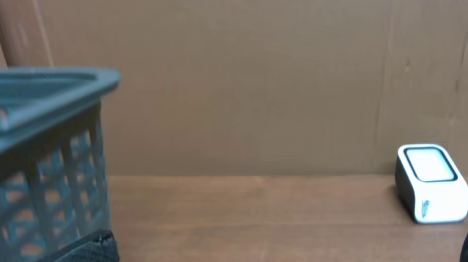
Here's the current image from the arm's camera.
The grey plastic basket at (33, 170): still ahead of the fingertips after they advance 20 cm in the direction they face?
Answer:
No
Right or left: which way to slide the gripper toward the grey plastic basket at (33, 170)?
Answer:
left
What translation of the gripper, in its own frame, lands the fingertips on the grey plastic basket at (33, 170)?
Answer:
Left by 15.9 cm, then down by 4.0 cm, then forward by 10.4 cm
